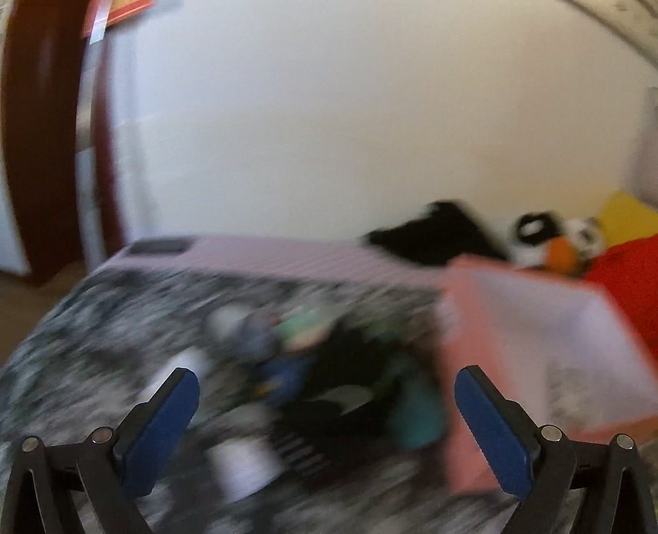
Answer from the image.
Between the grey patterned tabletop seen at (103,337) and point (277,59), the one that lies farther from the camera is point (277,59).
Between point (318,175) and point (229,381), the one that lies farther from the camera is point (318,175).
Between point (391,273) and point (202,439), the one that lies farther from the camera is point (391,273).
Between point (494,418) and point (410,164), the one that lies farther from the camera is point (410,164).
